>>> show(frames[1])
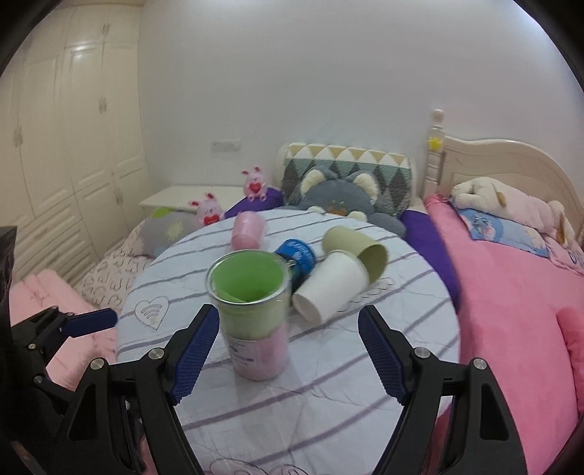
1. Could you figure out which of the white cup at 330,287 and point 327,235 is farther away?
point 327,235
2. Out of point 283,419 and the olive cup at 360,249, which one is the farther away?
the olive cup at 360,249
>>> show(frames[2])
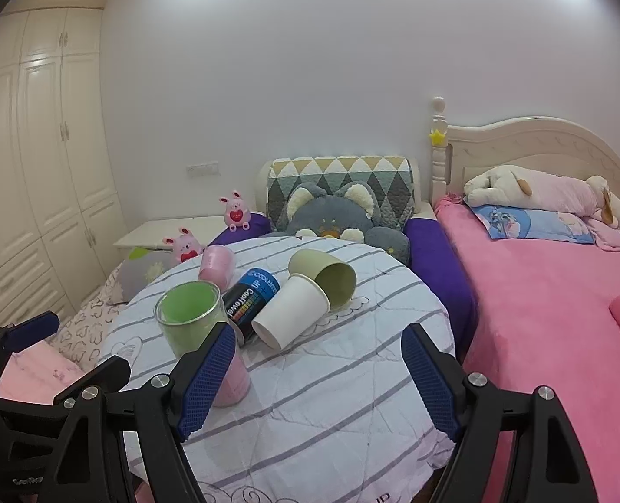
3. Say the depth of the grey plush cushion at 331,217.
103.4 cm
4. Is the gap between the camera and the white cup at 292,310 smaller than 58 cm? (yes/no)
yes
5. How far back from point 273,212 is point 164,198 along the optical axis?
42.6 cm
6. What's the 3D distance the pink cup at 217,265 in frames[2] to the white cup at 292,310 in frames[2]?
19.4 cm
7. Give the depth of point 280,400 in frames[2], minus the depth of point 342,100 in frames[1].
-73.7 cm
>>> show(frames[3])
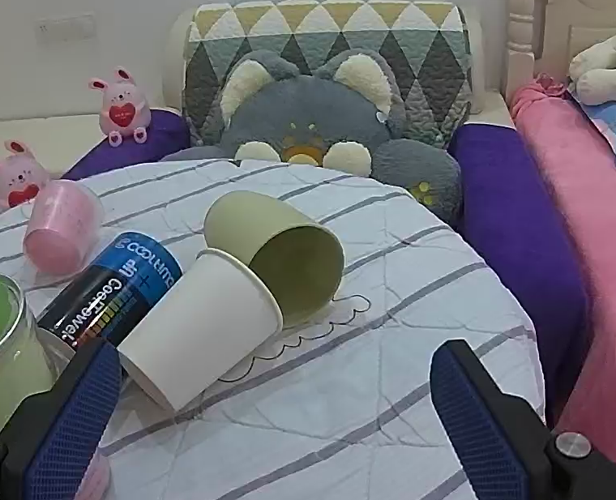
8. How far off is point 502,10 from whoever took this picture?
106.8 cm
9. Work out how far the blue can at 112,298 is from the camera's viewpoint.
29.7 cm
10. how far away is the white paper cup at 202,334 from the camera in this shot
27.9 cm
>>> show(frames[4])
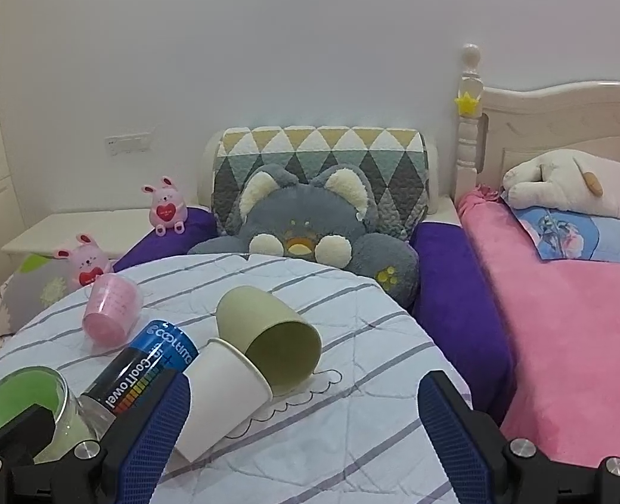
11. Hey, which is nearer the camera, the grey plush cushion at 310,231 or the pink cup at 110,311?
the pink cup
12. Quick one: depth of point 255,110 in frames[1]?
118.3 cm
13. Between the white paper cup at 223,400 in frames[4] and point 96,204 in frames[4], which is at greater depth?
point 96,204 in frames[4]
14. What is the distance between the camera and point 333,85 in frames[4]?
112.6 cm
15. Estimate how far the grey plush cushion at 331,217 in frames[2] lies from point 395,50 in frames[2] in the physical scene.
86.0 cm
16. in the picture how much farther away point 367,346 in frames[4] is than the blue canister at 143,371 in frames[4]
9.7 cm
